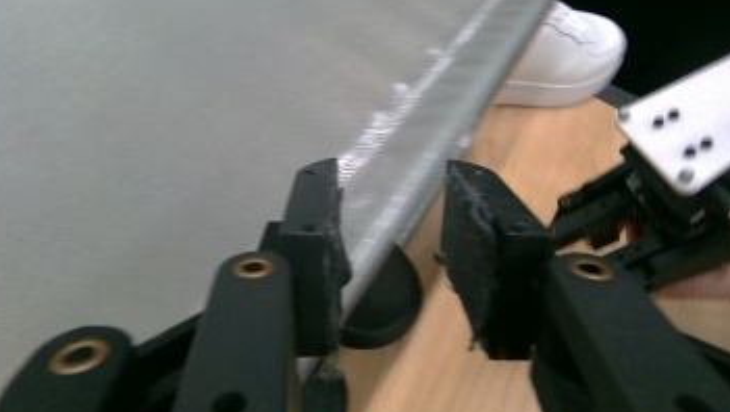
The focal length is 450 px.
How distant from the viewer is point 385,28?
0.219 metres

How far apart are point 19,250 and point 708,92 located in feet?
0.968

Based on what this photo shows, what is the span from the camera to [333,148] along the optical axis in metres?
0.185

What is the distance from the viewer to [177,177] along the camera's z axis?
0.173 m

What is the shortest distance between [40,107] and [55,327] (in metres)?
0.094

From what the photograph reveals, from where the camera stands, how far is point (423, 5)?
230mm

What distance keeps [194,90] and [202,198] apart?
54mm

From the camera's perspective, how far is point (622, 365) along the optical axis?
0.180 feet

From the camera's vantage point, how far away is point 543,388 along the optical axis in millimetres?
77

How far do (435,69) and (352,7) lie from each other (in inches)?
2.17

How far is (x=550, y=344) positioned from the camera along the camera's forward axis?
0.074 m

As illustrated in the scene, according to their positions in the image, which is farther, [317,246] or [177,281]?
[177,281]

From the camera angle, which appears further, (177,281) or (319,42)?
(319,42)

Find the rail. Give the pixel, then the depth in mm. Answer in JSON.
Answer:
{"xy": [468, 63], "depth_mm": 208}

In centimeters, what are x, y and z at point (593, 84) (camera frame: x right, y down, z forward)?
(25.0, -13.3, 49.7)

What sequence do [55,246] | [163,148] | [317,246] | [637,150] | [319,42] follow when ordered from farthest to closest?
[637,150] → [319,42] → [163,148] → [55,246] → [317,246]

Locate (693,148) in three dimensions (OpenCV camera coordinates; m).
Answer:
(0.153, -0.027, 0.214)

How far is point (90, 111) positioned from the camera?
0.181m
